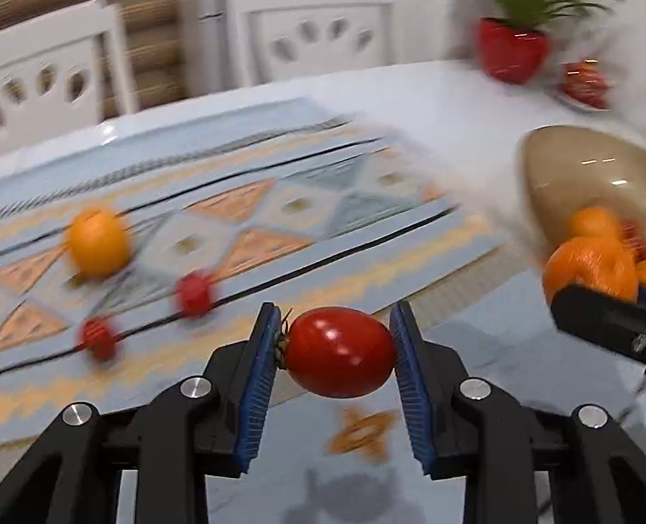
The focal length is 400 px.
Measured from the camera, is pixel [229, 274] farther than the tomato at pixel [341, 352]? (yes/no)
Yes
